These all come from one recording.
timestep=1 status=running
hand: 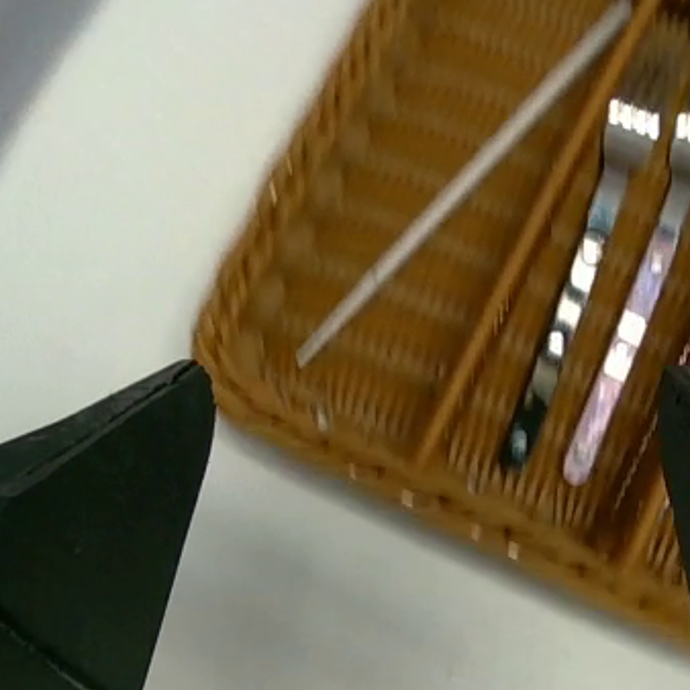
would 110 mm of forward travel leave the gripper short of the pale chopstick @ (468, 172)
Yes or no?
yes
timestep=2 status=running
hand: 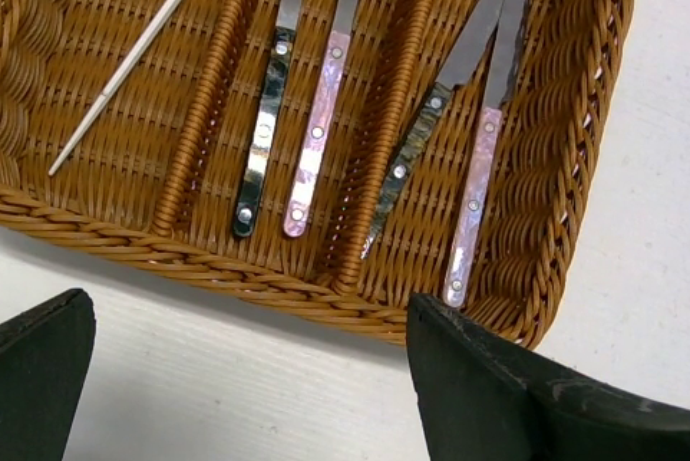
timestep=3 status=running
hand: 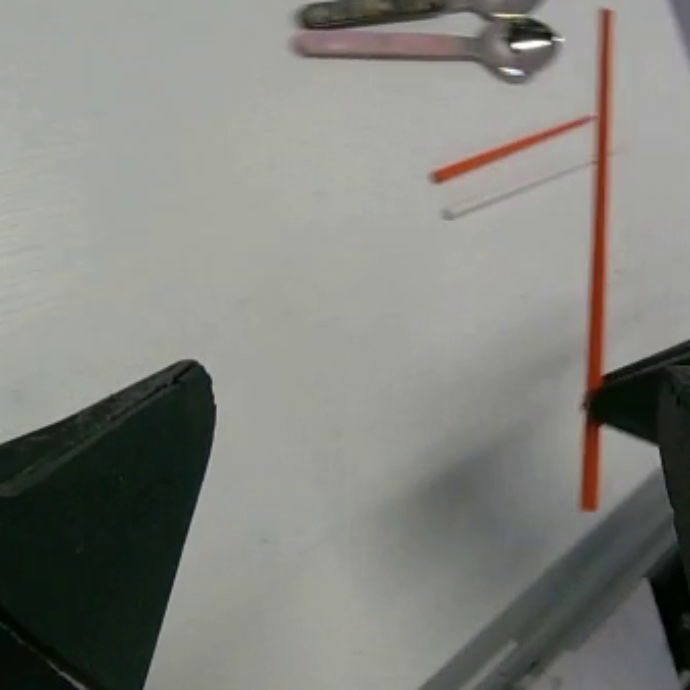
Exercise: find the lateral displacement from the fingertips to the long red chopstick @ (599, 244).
right 103 mm
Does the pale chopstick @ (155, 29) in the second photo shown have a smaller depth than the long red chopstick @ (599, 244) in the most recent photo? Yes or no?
yes
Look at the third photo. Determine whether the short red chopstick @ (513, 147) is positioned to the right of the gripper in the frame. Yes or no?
yes
